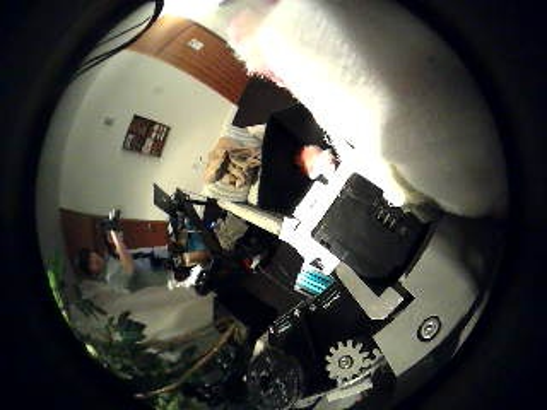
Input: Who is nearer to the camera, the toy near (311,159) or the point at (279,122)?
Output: The point at (279,122)
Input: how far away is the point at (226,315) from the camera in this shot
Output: Roughly 104.8 centimetres
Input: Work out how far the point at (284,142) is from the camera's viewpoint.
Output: Roughly 39.2 centimetres
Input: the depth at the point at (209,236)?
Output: Roughly 86.5 centimetres
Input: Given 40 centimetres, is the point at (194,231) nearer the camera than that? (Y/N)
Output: N
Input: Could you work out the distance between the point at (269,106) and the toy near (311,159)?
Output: Roughly 200.4 centimetres
